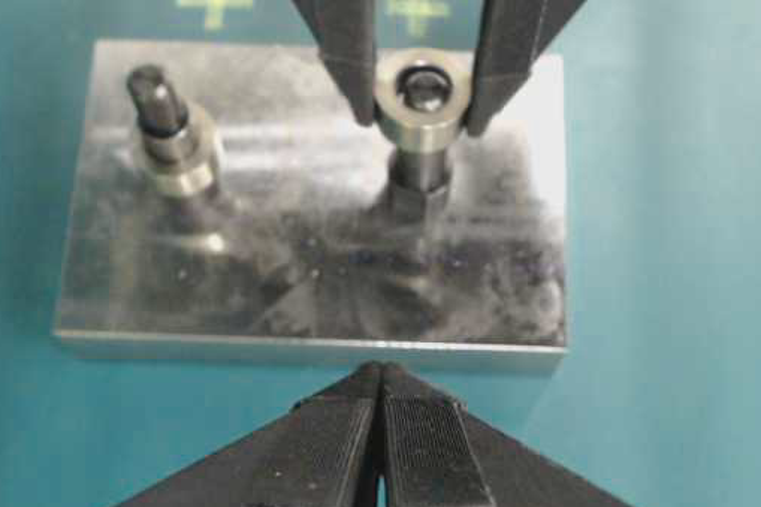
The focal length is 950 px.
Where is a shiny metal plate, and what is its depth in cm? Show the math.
Pixel: (286, 268)
Endpoints: (73, 197), (563, 214)
Size in the image = sqrt((563 - 73)^2 + (214 - 197)^2) = 490 px
Real size ≈ 14.8 cm
Distance = focal length * real size / size in the image = 950 * 14.8 / 490 = 28.7 cm
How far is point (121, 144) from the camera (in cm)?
29.1
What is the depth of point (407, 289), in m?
0.278
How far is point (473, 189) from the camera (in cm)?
28.9
